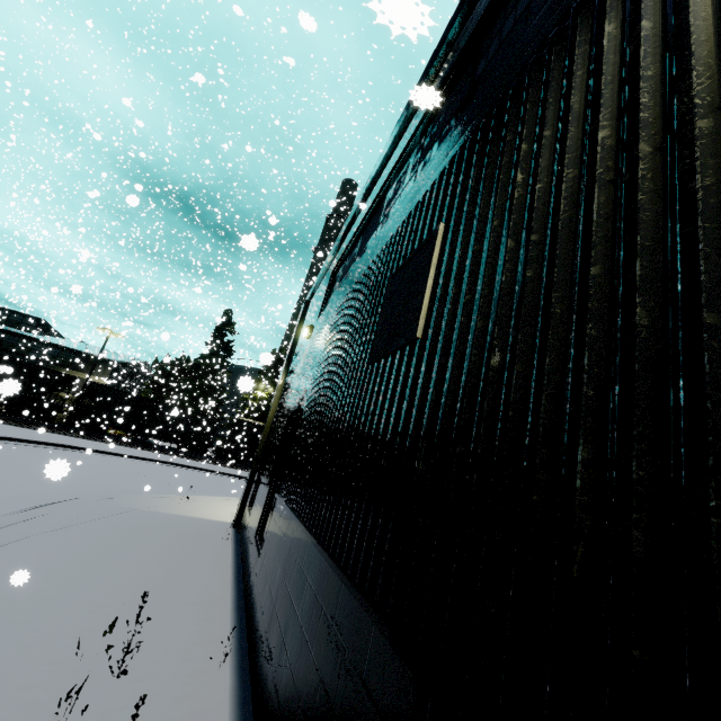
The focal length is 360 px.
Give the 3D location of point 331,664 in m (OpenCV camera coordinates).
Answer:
(-0.18, 1.89, 2.24)

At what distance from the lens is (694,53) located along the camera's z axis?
1.20 metres

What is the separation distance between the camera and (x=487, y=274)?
78.6 inches

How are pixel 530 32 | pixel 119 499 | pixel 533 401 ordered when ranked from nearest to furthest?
pixel 533 401 < pixel 530 32 < pixel 119 499

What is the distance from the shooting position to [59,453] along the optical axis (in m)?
18.2

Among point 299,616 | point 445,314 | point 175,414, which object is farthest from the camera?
point 175,414

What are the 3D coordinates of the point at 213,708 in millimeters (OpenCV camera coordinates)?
(-1399, 3306, 3430)

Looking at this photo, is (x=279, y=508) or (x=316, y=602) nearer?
(x=316, y=602)

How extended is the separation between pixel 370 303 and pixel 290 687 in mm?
3634

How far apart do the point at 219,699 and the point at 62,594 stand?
278 centimetres

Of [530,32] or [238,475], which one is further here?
[238,475]

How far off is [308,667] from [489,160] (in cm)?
377

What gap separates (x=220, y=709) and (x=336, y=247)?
8.74 m

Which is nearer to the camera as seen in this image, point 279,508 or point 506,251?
point 506,251

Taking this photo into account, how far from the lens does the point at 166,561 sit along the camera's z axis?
6.75 meters

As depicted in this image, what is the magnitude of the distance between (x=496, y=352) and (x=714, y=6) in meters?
1.34

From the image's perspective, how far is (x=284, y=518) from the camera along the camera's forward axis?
5.02 m

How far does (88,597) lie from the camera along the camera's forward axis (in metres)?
4.81

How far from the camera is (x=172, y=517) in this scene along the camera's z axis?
10070 mm

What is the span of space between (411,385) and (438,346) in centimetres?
35

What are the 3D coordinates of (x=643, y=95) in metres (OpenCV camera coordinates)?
(1.06, -0.99, 1.35)

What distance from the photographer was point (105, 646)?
3920mm

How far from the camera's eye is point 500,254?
6.34 feet
